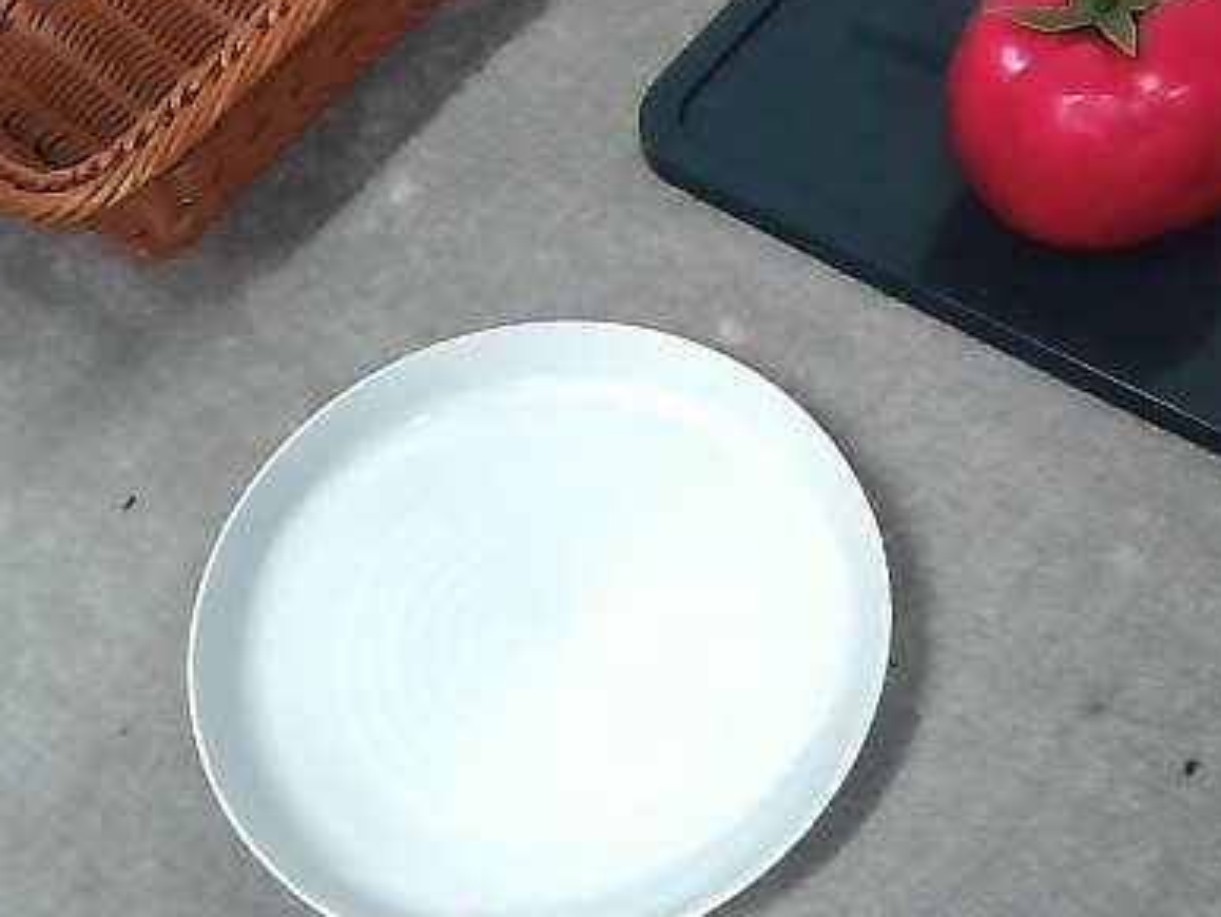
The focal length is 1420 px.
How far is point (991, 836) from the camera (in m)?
0.340
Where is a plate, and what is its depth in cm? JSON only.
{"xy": [542, 637], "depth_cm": 38.7}
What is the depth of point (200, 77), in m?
0.426
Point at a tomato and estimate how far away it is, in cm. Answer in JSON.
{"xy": [1124, 77], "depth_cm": 34.4}
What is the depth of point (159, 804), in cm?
39.8
